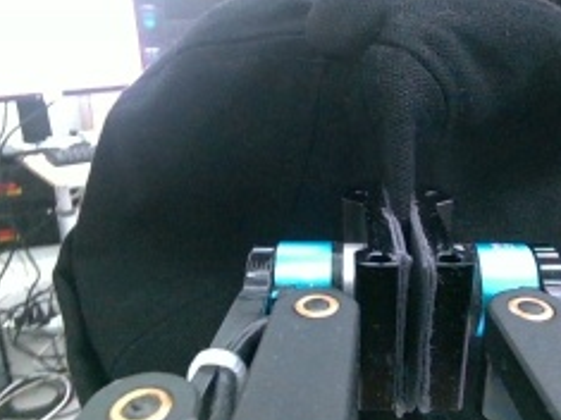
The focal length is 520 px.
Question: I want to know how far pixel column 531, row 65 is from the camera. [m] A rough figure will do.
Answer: 0.11m or so.

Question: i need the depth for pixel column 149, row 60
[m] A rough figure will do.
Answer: The camera is 1.72m from pixel column 149, row 60.

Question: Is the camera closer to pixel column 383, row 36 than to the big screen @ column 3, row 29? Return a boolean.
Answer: True

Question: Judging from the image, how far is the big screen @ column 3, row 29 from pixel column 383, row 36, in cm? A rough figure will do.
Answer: Roughly 159cm in a straight line.

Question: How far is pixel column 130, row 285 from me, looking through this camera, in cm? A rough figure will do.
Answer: Pixel column 130, row 285 sits about 15cm away.

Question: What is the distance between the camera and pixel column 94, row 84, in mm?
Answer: It's roughly 1592mm from the lens.

